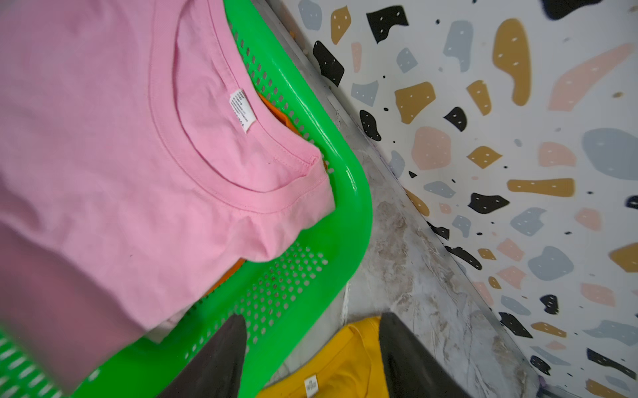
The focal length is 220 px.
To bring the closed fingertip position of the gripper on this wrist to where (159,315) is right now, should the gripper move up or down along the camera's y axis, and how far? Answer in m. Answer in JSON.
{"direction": "down", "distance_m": 0.035}

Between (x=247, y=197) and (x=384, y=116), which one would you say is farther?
(x=384, y=116)

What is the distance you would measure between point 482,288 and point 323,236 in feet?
1.12

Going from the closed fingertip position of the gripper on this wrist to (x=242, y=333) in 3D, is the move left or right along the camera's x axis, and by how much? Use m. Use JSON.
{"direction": "left", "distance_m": 0.030}

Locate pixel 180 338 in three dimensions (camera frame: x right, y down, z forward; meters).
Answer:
(-0.120, 0.118, 0.200)

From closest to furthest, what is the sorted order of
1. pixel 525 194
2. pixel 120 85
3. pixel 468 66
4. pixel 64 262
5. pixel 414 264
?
pixel 64 262 < pixel 120 85 < pixel 468 66 < pixel 525 194 < pixel 414 264

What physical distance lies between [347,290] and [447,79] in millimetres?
245

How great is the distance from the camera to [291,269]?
8.09 inches

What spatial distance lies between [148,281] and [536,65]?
0.34 meters

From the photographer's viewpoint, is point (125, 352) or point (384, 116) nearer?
point (125, 352)

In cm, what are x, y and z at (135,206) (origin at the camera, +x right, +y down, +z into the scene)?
(-13.9, 0.7, 17.3)

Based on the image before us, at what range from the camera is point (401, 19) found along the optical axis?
0.22 meters

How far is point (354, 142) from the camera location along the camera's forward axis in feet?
1.04

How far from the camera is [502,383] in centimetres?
35.5

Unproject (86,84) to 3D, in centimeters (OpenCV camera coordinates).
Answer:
(-17.2, -8.1, 16.9)

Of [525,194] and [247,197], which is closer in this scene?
[247,197]

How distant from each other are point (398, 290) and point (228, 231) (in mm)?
243

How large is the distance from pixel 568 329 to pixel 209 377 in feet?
1.55

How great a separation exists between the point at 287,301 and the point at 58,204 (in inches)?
7.01

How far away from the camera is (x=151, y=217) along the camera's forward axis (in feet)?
0.58

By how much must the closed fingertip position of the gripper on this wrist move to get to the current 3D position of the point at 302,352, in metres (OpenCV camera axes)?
(-0.014, 0.111, 0.155)

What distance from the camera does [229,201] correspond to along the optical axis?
0.621ft

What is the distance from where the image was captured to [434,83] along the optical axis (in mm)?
237

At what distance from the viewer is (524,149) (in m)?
0.22

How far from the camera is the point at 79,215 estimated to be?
16.3 centimetres

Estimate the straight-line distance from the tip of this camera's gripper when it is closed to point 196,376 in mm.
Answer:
47

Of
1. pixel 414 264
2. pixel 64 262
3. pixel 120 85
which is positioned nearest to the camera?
pixel 64 262
